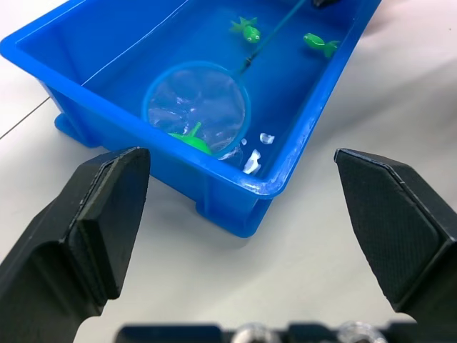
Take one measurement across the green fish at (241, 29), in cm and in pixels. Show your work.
True size: about 2.8 cm
Edges: (230, 29), (258, 30)
Size in the image = sqrt((258 - 230)^2 + (30 - 29)^2) = 28 px
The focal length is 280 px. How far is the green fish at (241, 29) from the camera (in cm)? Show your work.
Distance = focal length * true size / size in the image = 280 * 2.8 / 28 = 28.0 cm
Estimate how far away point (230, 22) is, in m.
0.290
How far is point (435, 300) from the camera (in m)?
0.060
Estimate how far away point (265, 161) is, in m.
0.220
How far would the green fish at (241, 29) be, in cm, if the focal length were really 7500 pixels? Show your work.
Distance = focal length * true size / size in the image = 7500 * 2.8 / 28 = 750.0 cm
